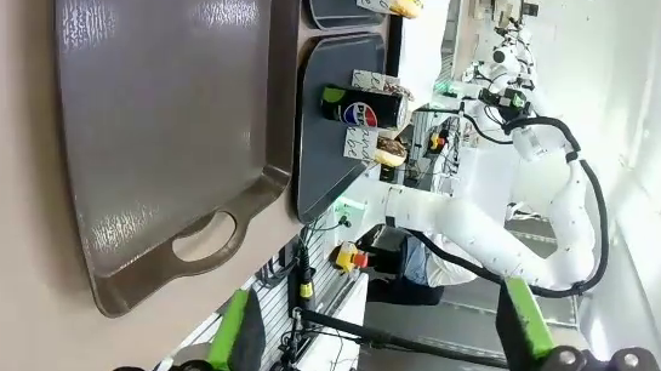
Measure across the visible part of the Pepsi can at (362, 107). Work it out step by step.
Real size ≈ 4.8 cm
Endpoints: (361, 125), (365, 90)
Size in the image = √((365 − 361)² + (125 − 90)²) = 35 px
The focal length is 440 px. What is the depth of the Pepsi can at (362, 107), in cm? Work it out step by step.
Distance from the camera = focal length × real size / size in the image = 440 × 4.8 / 35 = 60.3 cm
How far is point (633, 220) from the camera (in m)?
3.06
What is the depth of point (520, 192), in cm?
304.4
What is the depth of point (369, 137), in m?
0.73
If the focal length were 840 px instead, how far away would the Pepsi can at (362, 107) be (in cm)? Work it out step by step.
Distance from the camera = focal length × real size / size in the image = 840 × 4.8 / 35 = 115.2 cm
